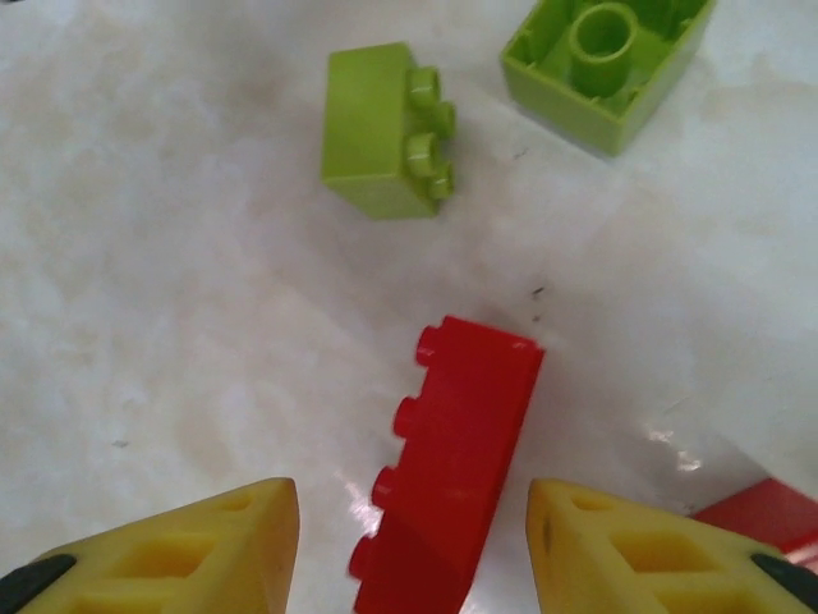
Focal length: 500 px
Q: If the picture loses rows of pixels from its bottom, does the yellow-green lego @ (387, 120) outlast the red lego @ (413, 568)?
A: yes
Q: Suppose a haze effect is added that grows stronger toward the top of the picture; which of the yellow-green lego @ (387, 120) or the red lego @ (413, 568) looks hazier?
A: the yellow-green lego
